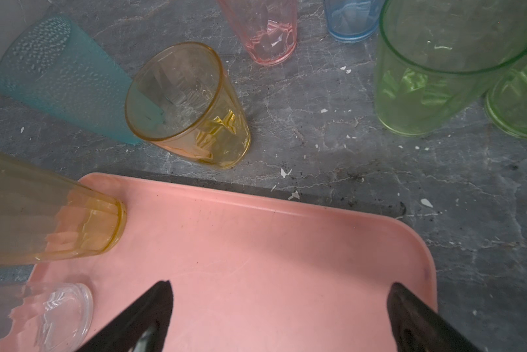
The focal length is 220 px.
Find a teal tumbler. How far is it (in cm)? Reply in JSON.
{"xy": [55, 71], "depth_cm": 17.5}
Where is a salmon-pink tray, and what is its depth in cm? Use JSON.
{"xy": [281, 273], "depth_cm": 18.8}
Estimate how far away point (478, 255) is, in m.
0.164
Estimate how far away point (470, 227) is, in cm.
17.0
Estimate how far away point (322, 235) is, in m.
0.190
